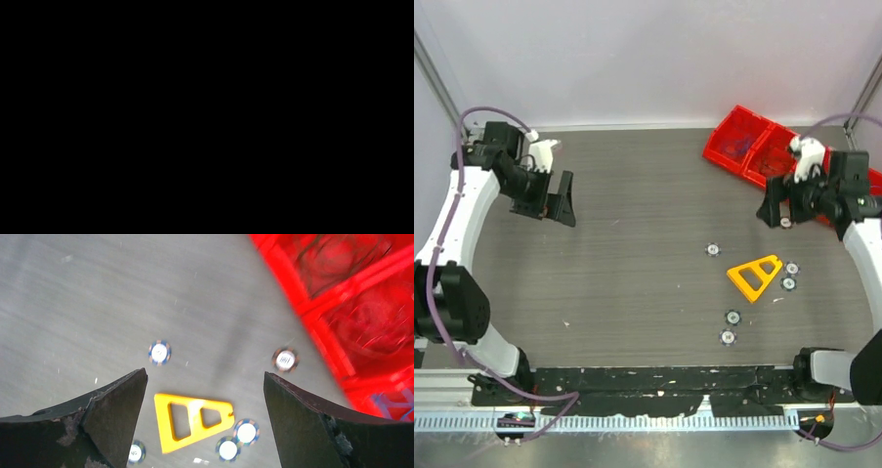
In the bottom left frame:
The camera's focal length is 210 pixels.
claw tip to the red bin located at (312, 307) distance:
21.4 cm
